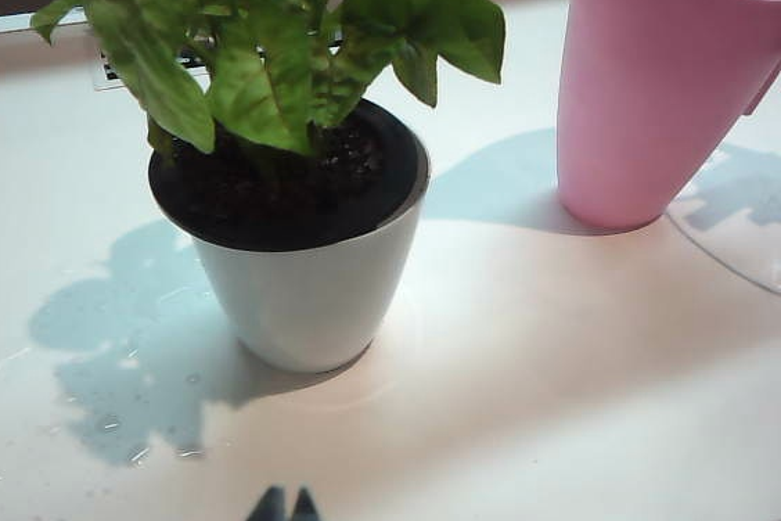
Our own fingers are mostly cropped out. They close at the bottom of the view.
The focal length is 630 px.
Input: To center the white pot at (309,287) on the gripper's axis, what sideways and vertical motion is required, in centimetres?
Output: 1.2 centimetres to the left and 7.5 centimetres down
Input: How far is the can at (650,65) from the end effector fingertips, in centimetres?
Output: 35.8 centimetres
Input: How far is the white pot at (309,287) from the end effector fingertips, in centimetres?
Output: 20.3 centimetres
